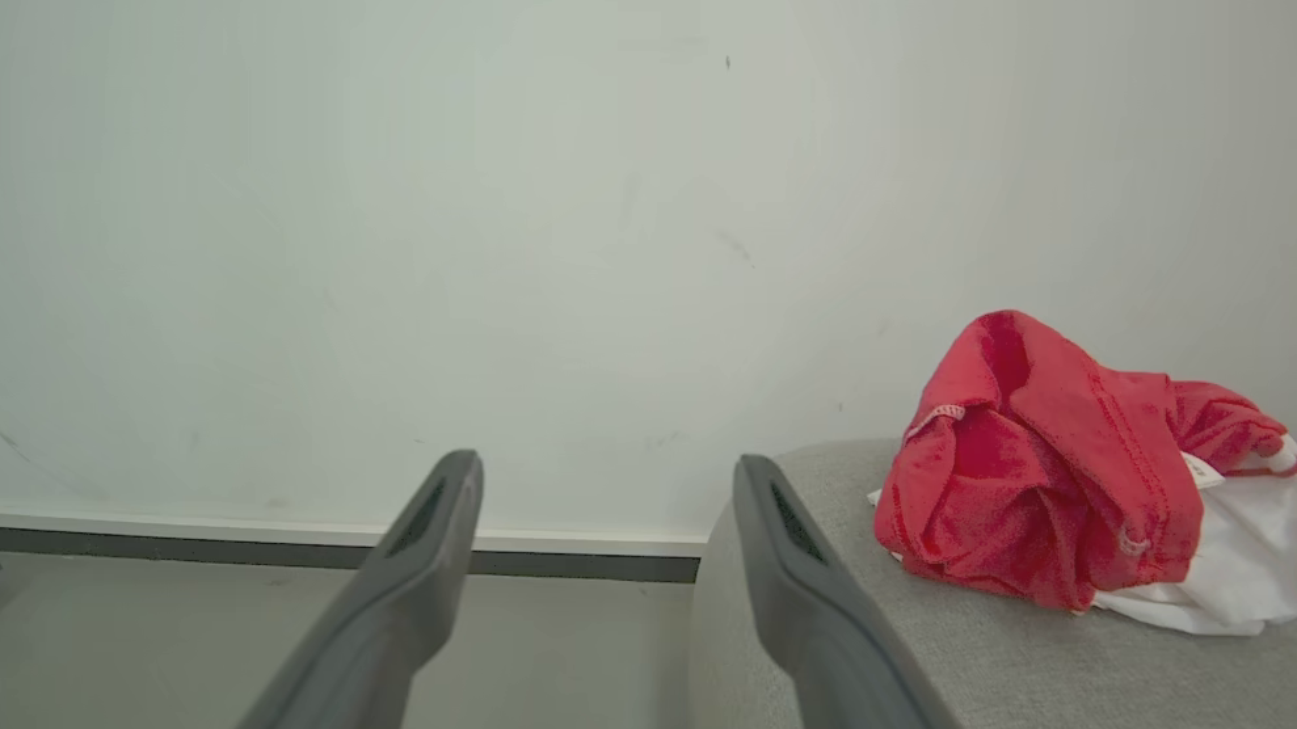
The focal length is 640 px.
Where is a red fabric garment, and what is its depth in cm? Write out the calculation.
Pixel: (1040, 500)
Opposite edges: (1033, 600), (1117, 371)
Apparent span = sqrt((1117 - 1033)^2 + (600 - 371)^2) = 244 px
Physical span ≈ 10.5 cm
Depth = focal length * physical span / apparent span = 640 * 10.5 / 244 = 27.5 cm
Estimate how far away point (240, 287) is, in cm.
67.8
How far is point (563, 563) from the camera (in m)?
0.819
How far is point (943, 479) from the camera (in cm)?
29.4
